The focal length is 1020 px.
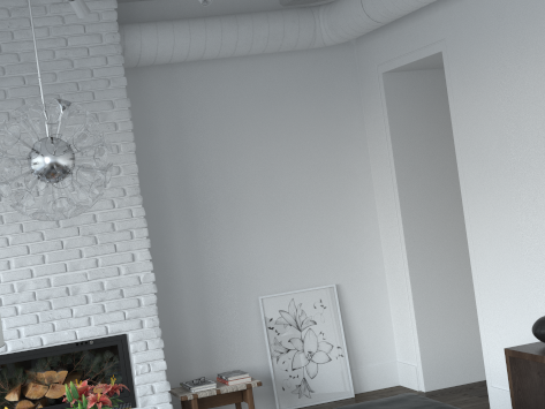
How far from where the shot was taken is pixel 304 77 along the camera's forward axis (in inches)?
317

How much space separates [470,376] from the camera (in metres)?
7.98

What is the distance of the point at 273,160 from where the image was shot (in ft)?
26.1

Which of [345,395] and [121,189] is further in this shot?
[345,395]

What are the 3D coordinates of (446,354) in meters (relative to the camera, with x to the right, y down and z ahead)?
(1.32, 1.15, 7.93)

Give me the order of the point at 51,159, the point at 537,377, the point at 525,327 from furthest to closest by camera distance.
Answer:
the point at 525,327, the point at 537,377, the point at 51,159

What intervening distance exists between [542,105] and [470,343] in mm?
2627

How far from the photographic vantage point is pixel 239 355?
7813 millimetres

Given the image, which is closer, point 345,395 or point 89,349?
point 89,349

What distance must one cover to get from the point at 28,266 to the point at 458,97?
306cm

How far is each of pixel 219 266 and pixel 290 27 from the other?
1.87 m

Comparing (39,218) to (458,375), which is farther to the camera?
(458,375)

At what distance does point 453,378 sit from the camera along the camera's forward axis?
312 inches

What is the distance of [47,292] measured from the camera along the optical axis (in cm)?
677

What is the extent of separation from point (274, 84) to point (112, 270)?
80.9 inches

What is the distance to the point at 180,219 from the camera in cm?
770

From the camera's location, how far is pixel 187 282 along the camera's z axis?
770cm

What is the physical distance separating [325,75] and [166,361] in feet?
8.37

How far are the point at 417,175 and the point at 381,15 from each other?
152 cm

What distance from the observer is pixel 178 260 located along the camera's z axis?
768 centimetres

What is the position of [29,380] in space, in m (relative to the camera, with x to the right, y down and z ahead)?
(-1.63, 1.18, 6.73)

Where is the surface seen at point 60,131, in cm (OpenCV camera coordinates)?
(-97, -33, 463)

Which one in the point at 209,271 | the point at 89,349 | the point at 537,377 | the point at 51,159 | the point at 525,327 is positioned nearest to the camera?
the point at 51,159
